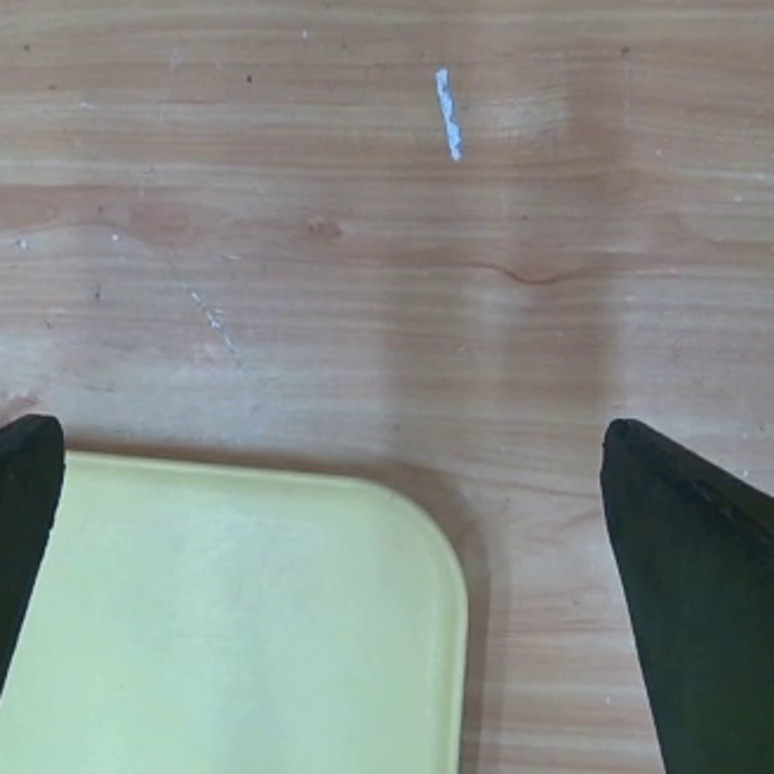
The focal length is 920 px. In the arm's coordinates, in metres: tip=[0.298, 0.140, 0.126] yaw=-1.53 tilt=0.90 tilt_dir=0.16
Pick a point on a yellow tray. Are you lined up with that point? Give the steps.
Yellow tray: at (229, 706)
Spot straight below the gripper: (402, 402)
Error right in the picture ≈ -0.051 m
Error up in the picture ≈ -0.089 m
Picture right, in the arm's axes = (cos(yaw), sin(yaw)) = (cos(-1.53), sin(-1.53)) = (0.041, -0.999)
Picture up, in the arm's axes = (-sin(yaw), cos(yaw)) = (0.999, 0.041)
Move = error right × picture right + error up × picture up = -0.051 × (0.041, -0.999) + (-0.089) × (0.999, 0.041) = (-0.091, 0.047) m
Goal = tip + move = (0.298, 0.140) + (-0.091, 0.047) = (0.207, 0.187) m
Length of the move = √((-0.091)² + 0.047²) = 0.102 m
Lined up (within 0.02 m)? 0.102 ≥ 0.02, so no
